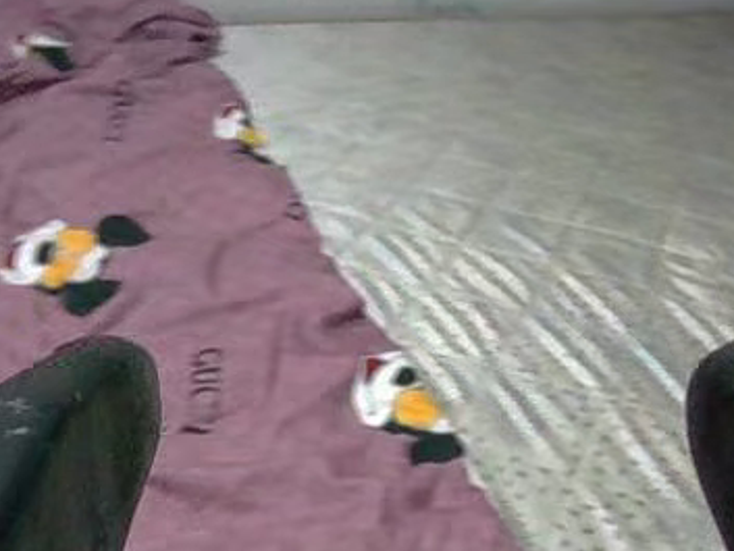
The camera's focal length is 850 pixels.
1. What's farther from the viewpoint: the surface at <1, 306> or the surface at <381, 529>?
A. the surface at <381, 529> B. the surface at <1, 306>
B
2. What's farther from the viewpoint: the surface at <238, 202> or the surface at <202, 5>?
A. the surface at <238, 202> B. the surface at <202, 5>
B
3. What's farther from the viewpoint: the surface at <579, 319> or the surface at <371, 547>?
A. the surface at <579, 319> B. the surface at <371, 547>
A
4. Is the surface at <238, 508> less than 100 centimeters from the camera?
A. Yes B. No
A
